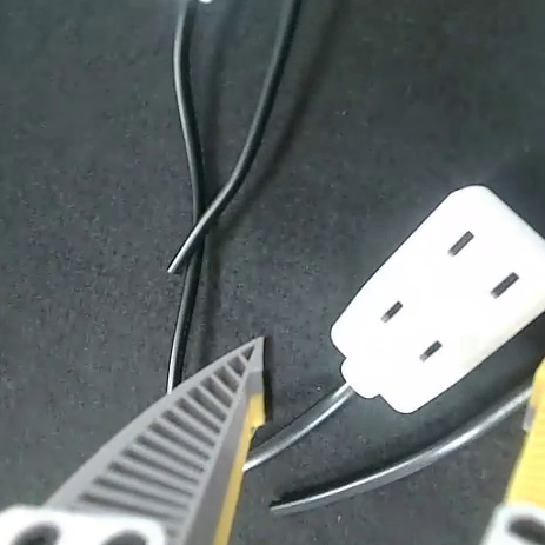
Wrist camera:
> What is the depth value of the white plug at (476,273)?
103 mm.
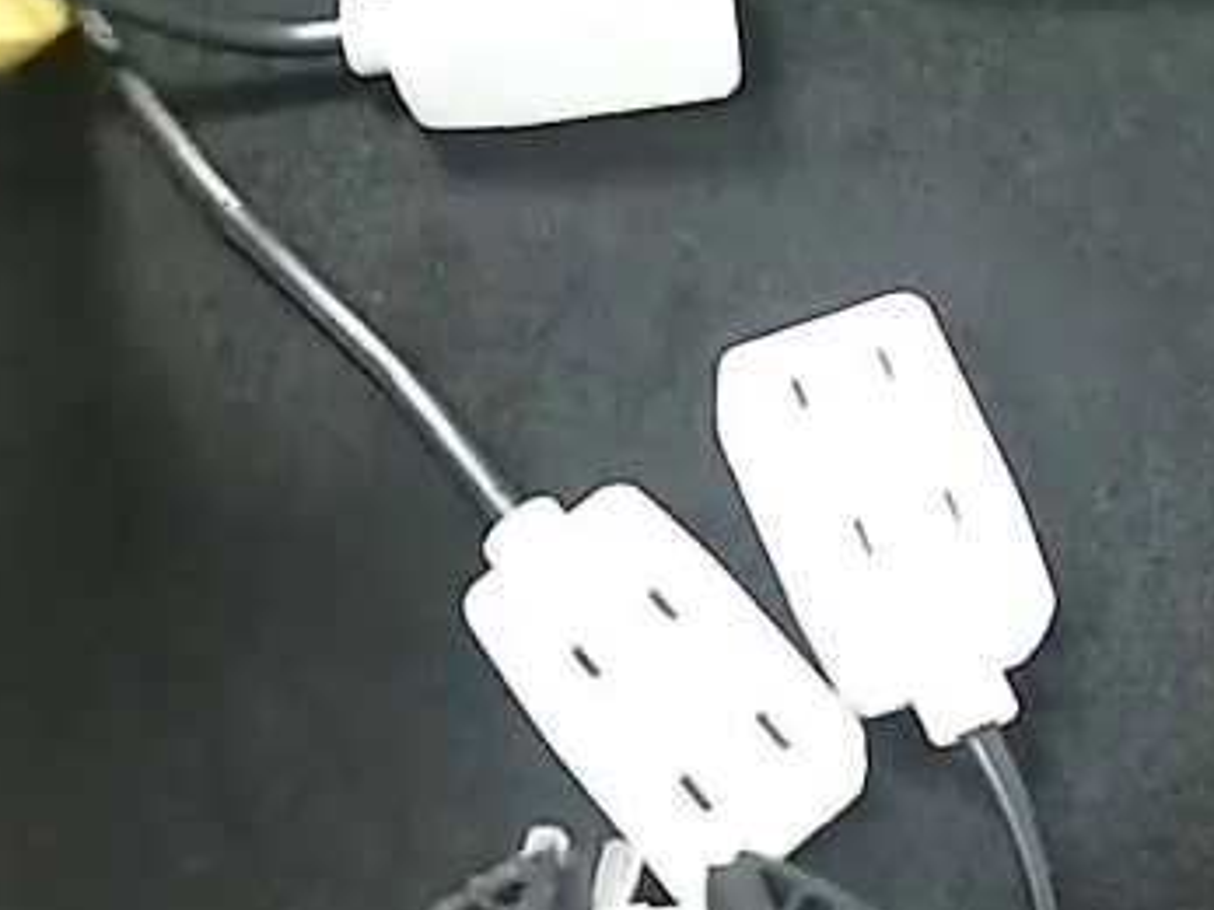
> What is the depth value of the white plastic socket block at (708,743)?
184 mm.
